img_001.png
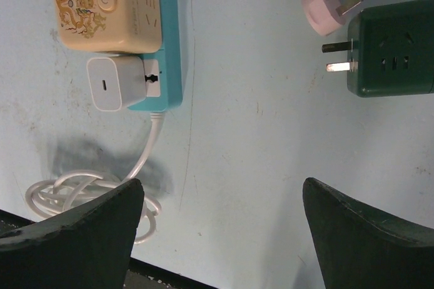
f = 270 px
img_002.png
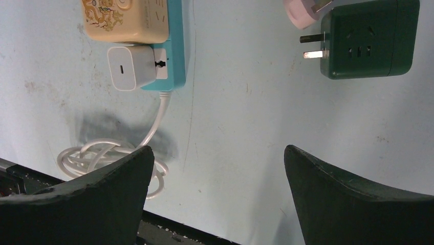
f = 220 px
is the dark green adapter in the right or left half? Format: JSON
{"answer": "right"}

